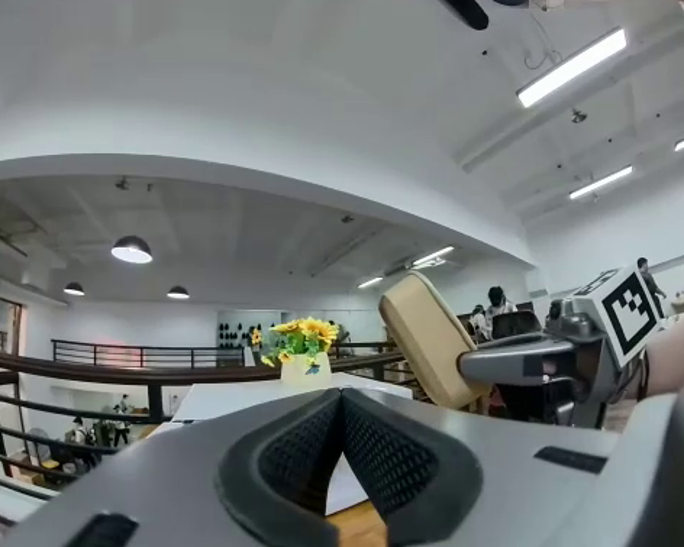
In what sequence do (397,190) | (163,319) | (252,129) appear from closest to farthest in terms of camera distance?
(252,129), (397,190), (163,319)

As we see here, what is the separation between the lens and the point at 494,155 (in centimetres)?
212.6

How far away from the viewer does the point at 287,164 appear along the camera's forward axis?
1.168 metres

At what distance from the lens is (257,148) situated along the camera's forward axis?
3.622 feet

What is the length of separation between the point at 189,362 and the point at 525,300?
7.187 m

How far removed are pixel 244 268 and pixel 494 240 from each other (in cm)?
519.6

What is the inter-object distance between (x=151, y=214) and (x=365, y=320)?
16.848 ft

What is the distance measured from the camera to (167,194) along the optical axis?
2592mm

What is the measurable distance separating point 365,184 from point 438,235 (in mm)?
935

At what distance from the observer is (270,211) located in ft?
11.006

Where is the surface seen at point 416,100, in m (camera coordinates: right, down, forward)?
(0.737, -1.742, 1.808)

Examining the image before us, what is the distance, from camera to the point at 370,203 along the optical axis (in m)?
1.432

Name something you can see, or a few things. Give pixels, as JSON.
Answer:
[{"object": "container", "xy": [429, 339]}]

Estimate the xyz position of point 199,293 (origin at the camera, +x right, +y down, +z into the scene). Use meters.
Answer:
(-3.302, 0.432, 4.539)

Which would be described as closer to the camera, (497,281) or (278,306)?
(497,281)

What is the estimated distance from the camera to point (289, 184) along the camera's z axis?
1193 mm

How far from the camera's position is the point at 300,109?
1378 mm

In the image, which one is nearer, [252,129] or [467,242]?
[252,129]
